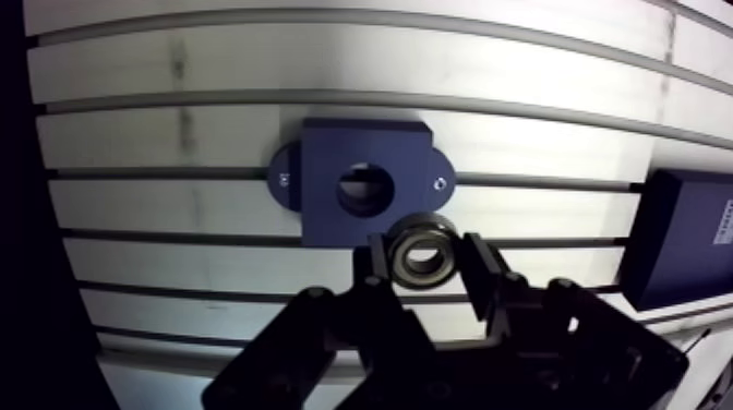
Prompt: Say the depth of the surface at (697, 284). No need to be exact.
Response: approx. 324 mm

Prompt: Say the depth of the surface at (420, 68). No need to be exact.
Response: approx. 239 mm

Prompt: quick check: the surface at (280, 64) or the surface at (131, 282) closer to cam?
Response: the surface at (280, 64)

Prompt: camera to the surface at (550, 210) distance pls
No need to be exact.
Response: approx. 286 mm

Prompt: So is the surface at (52, 169) further from the camera than 170 mm, would you say? Write 1 for yes and 0 for no.
Response: 1

Prompt: depth from camera for the surface at (460, 232)
No need to be exact.
Response: approx. 289 mm

